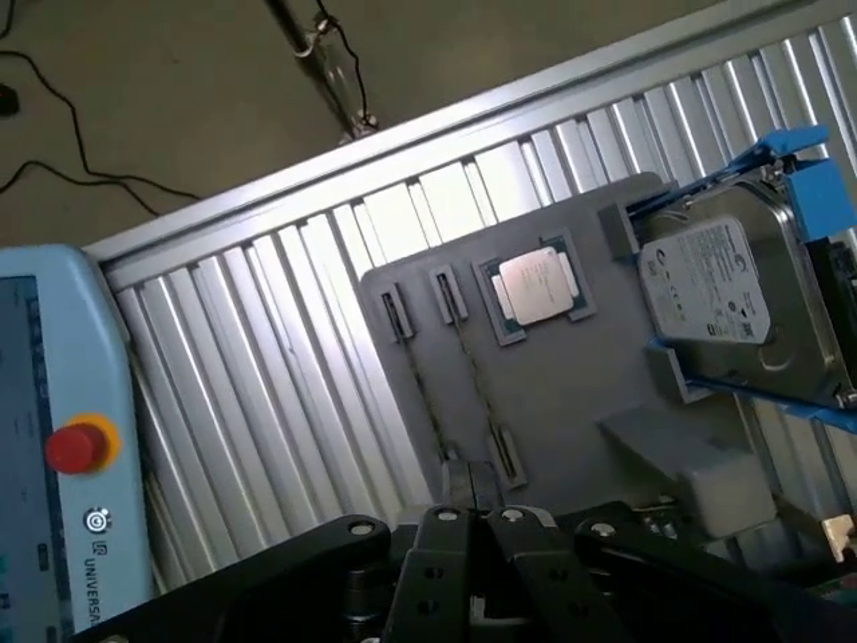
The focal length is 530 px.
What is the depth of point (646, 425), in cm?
30.2
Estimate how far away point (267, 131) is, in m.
1.201
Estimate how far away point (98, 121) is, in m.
1.221
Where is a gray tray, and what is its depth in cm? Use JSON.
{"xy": [577, 389], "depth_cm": 34.5}
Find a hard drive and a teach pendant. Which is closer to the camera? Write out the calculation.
Hard drive: at (730, 302), depth ≈ 24.7 cm
Teach pendant: at (59, 442), depth ≈ 30.4 cm
Comparison: 24.7 < 30.4
Closer to the camera: hard drive
